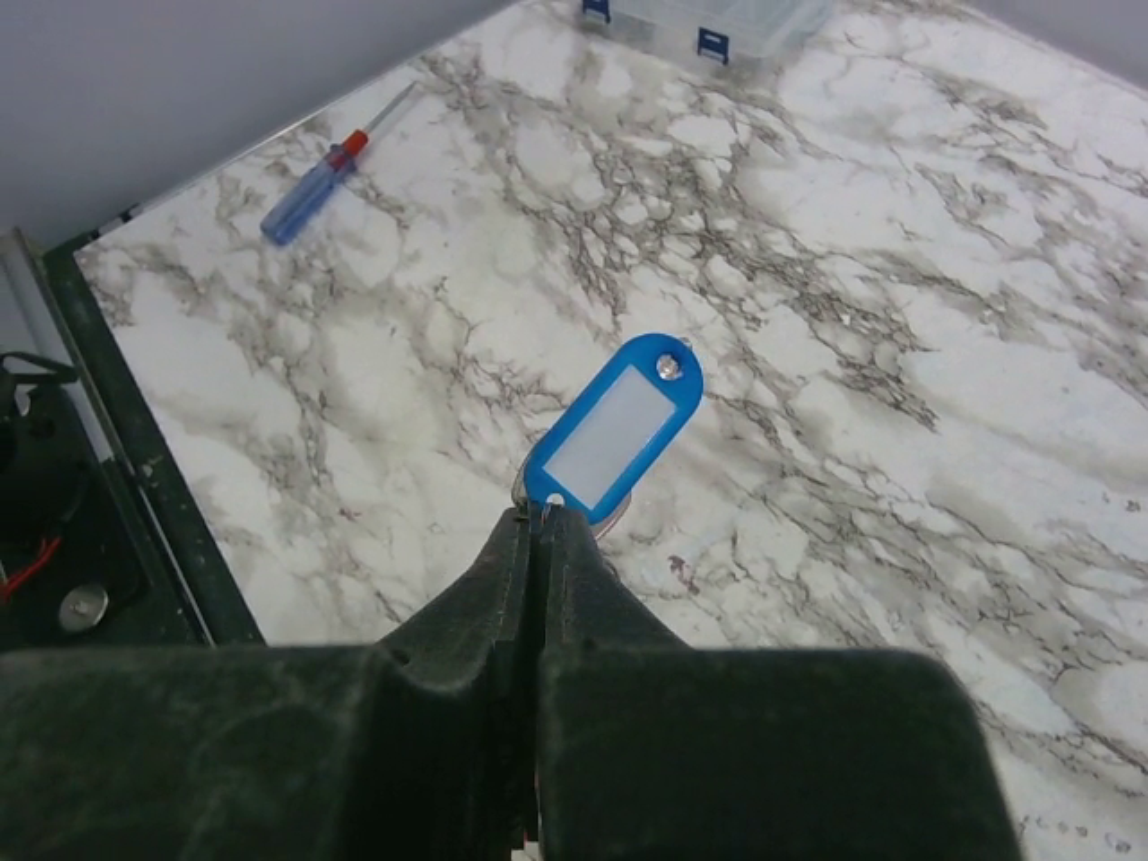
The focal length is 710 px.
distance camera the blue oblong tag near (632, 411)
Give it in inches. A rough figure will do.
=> 6
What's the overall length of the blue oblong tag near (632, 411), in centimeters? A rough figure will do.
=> 4
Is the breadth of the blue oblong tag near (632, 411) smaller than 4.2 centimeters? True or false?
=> true
